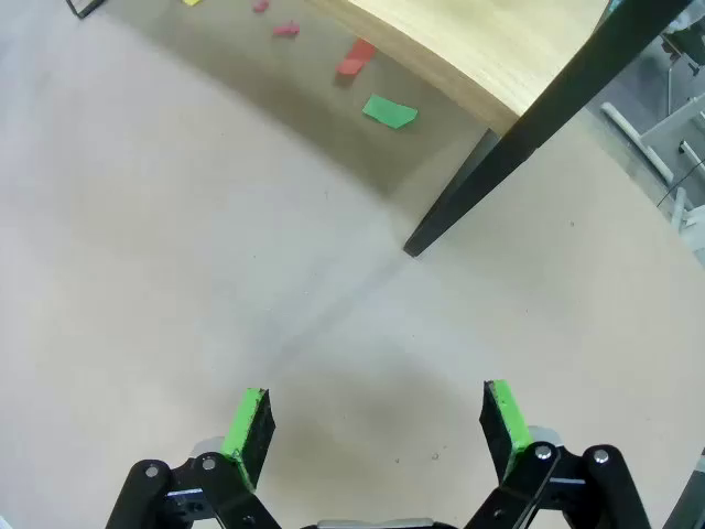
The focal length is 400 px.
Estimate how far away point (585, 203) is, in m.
0.292
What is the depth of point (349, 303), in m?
0.259
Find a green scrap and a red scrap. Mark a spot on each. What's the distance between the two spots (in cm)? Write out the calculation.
Green scrap: at (390, 109), depth ≈ 28.1 cm
Red scrap: at (355, 57), depth ≈ 28.9 cm
Difference across the image ≈ 5.8 cm
Depth difference = 28.9 - 28.1 = 0.8 cm
Straight-line distance = √(difference across the image² + depth difference²) = √(5.8² + 0.8²) = 5.9 cm
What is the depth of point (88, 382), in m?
0.229
